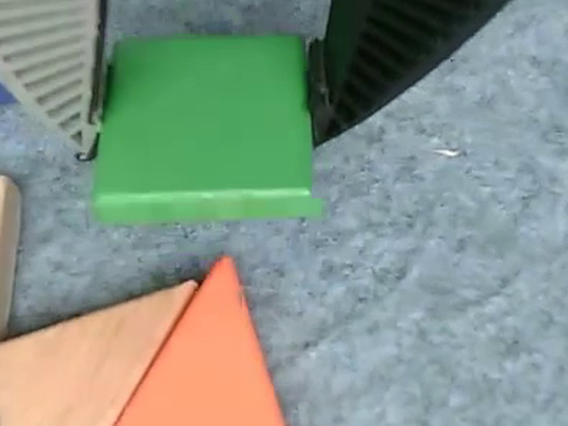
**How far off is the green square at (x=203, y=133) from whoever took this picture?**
118 millimetres

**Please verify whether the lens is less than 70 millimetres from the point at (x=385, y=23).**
no

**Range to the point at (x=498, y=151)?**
133 millimetres

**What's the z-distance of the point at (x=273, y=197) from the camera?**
114 millimetres

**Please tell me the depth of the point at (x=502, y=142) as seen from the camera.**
134 millimetres

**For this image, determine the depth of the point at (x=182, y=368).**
100 millimetres

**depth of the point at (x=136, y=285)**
117 millimetres

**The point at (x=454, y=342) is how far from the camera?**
113 millimetres

